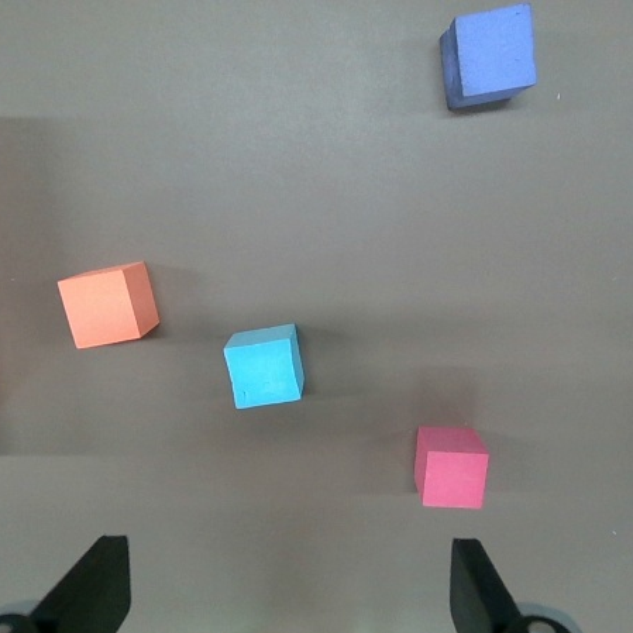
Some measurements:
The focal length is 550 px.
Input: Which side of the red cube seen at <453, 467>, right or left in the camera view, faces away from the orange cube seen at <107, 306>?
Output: right
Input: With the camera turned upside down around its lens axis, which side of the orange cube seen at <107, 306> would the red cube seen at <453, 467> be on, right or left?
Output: left
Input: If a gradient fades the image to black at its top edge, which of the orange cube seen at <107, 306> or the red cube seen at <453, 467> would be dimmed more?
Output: the orange cube
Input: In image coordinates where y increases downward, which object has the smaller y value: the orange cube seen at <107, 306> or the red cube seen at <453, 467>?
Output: the orange cube
